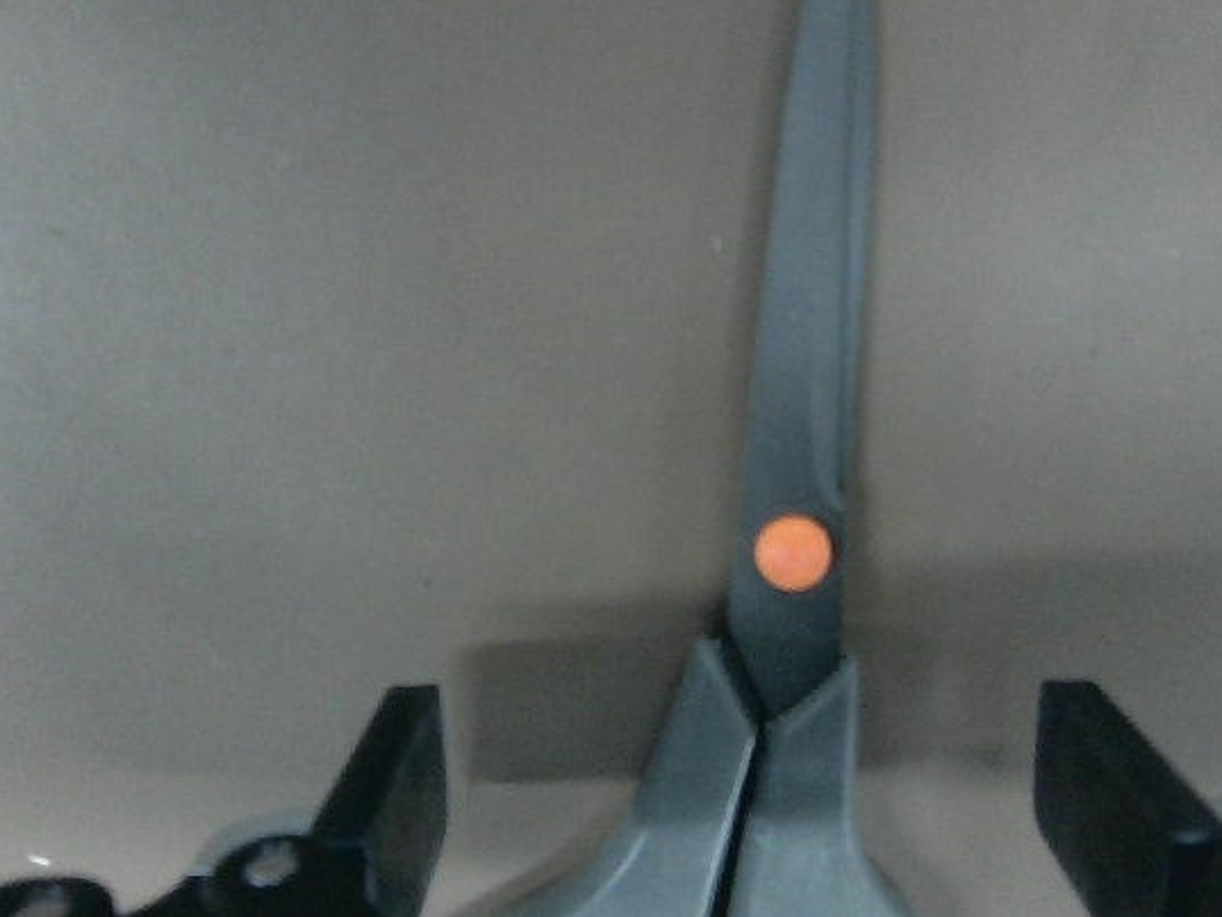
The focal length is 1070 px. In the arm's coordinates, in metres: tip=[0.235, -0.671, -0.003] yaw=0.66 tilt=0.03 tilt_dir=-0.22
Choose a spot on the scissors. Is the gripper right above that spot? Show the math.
Scissors: at (733, 868)
Spot straight below the gripper: (741, 708)
Error right in the picture: about -0.002 m
Error up in the picture: about -0.017 m
Picture right, in the arm's axes = (cos(yaw), sin(yaw)) = (cos(0.66), sin(0.66)) = (0.790, 0.613)
Picture up, in the arm's axes = (-sin(yaw), cos(yaw)) = (-0.613, 0.790)
Move = error right * picture right + error up * picture up = -0.002 * (0.790, 0.613) + (-0.017) * (-0.613, 0.790) = (0.009, -0.015) m
New position = tip + move = (0.235, -0.671) + (0.009, -0.015) = (0.244, -0.686) m
Distance to move = sqrt(0.009^2 + (-0.015)^2) = 0.017 m
Lined up (within 0.02 m)? 0.017 < 0.02, so yes
